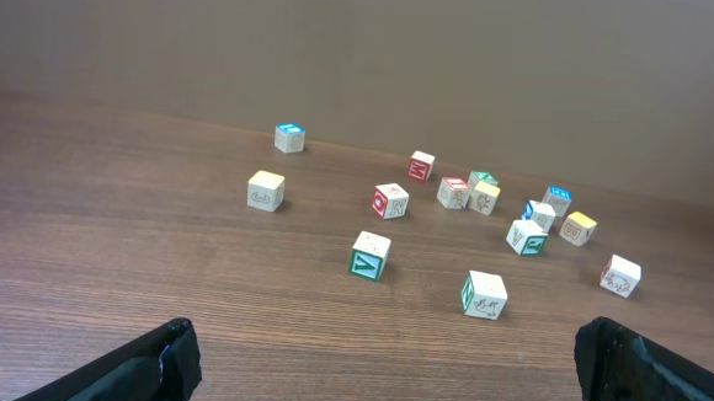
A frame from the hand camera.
(1) How far is the letter-A cube seen at (389,197) laterally from where the fingertips are? Report lengths in m.
Solution: Left: 0.006m
(2) Along the direction of approach, how far does the letter-A cube seen at (389,197) lie ahead of the tips? Report lengths in m.
Solution: 0.335m
(3) Tell me how far the end effector's fingertips are from the pale wooden cube seen at (483,294). Report lengths in m.
Solution: 0.264m
